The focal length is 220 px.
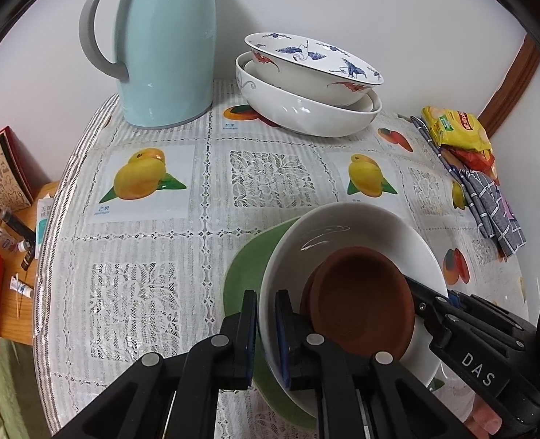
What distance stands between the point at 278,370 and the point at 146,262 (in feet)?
0.418

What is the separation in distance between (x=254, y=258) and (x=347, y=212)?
6.2cm

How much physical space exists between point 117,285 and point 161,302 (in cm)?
3.9

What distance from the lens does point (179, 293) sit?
0.479 ft

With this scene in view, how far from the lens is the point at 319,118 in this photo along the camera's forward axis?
212 millimetres

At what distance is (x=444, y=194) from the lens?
0.958ft

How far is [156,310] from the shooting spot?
0.135 meters

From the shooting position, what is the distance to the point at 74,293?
0.399 ft

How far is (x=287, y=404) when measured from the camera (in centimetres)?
8.9

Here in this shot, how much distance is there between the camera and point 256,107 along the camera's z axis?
9.12 inches

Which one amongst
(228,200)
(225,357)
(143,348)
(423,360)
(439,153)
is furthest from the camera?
(439,153)

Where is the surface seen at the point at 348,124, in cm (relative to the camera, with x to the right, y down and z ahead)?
(8.7, -10.7, 22.5)

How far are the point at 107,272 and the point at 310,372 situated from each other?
6.39 inches

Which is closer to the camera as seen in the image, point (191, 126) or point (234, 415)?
point (234, 415)

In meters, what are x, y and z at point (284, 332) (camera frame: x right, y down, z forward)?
(0.006, 0.043, 0.078)

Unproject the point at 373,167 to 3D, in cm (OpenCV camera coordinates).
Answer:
(13.0, -6.8, 25.7)

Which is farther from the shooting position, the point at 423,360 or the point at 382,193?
the point at 382,193

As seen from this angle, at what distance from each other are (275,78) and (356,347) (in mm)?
252

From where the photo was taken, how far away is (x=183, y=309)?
0.141 meters

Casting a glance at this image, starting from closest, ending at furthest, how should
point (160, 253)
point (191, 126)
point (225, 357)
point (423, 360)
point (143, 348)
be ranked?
1. point (225, 357)
2. point (423, 360)
3. point (143, 348)
4. point (160, 253)
5. point (191, 126)

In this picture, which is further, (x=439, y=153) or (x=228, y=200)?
(x=439, y=153)

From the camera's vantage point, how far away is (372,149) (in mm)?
287

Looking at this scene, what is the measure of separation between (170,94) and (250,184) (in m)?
0.143
